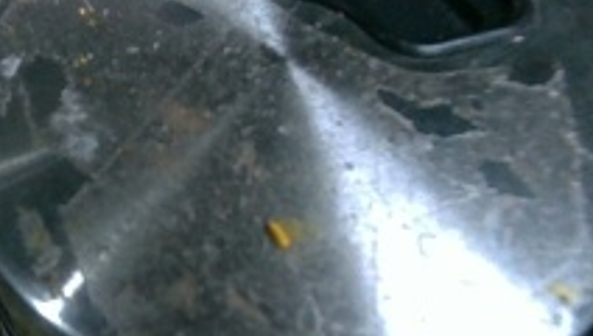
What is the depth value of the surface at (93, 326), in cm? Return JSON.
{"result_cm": 5.4}
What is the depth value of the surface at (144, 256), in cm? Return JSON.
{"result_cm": 5.8}
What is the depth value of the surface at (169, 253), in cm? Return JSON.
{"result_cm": 5.9}
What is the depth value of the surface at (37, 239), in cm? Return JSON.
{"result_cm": 5.7}
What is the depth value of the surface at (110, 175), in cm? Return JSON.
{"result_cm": 6.2}
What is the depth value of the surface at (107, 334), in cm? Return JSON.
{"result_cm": 5.4}
